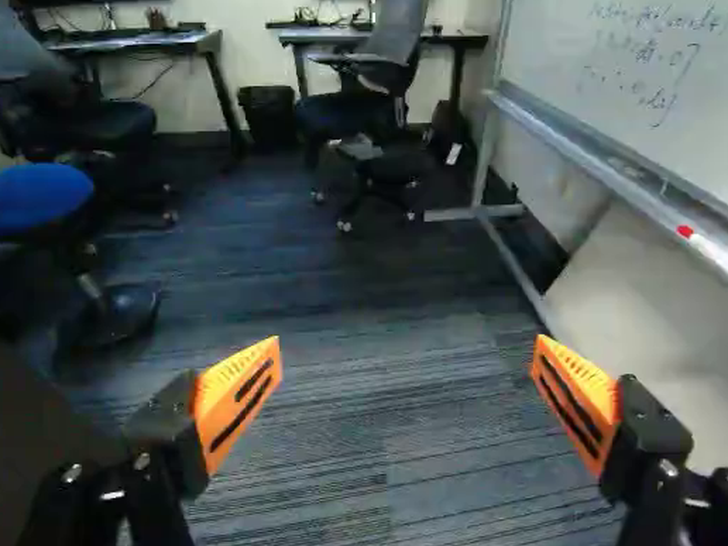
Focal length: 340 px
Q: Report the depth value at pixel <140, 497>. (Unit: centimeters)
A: 10.2 cm
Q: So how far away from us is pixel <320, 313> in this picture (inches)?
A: 54.0 in
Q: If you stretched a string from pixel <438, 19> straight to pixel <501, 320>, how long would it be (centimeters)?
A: 224.5 cm
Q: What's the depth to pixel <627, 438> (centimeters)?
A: 10.4 cm
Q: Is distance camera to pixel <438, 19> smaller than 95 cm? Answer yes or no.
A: No
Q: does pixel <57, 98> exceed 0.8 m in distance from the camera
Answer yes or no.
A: Yes
